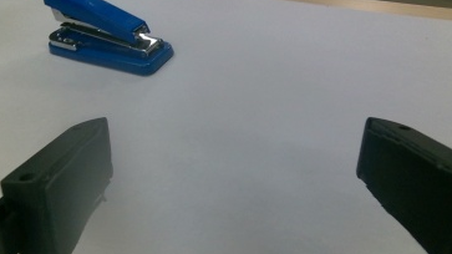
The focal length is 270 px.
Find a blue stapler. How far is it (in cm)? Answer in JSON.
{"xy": [101, 37], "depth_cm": 26.0}
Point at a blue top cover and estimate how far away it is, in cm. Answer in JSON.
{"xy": [80, 5], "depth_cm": 24.9}
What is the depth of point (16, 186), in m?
0.06
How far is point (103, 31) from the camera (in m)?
0.26
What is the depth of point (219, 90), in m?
0.23
